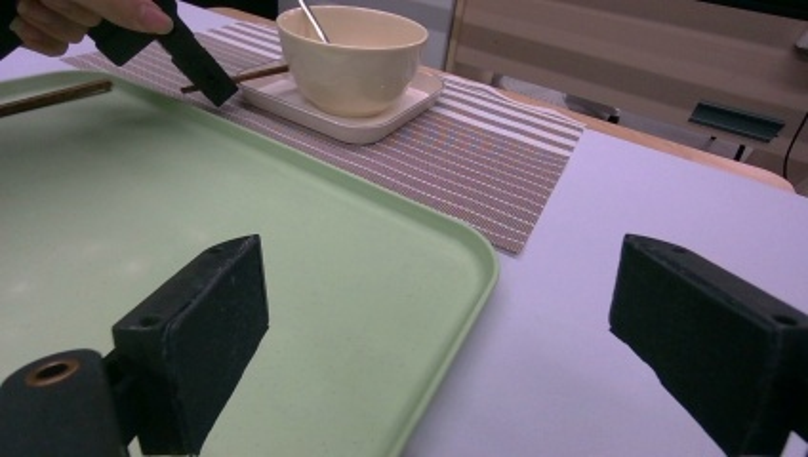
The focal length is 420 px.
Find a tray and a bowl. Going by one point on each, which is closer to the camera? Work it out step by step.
Tray: pixel (138, 181), depth ≈ 24.9 cm
Bowl: pixel (351, 71), depth ≈ 30.1 cm
Comparison: 24.9 < 30.1
Answer: tray
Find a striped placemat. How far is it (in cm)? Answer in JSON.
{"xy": [473, 160], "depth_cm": 32.4}
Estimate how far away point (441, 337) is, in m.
0.19
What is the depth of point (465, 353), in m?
0.19
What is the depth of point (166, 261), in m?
0.20
